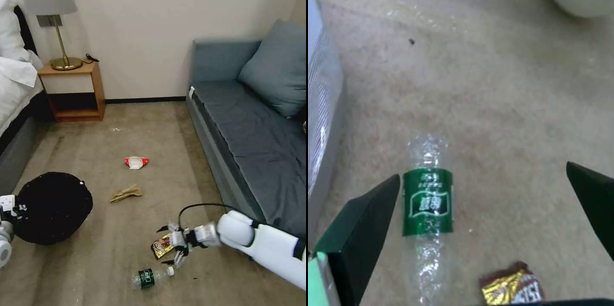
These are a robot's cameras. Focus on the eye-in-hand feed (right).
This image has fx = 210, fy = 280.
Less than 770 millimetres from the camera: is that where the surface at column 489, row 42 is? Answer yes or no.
yes

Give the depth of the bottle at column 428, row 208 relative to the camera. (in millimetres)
roughly 219 millimetres

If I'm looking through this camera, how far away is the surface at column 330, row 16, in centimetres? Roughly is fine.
roughly 35 centimetres

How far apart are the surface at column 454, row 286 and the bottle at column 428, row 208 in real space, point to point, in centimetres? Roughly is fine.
roughly 9 centimetres

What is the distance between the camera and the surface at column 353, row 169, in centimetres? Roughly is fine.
roughly 28 centimetres

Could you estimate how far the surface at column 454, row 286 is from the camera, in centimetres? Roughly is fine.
roughly 25 centimetres

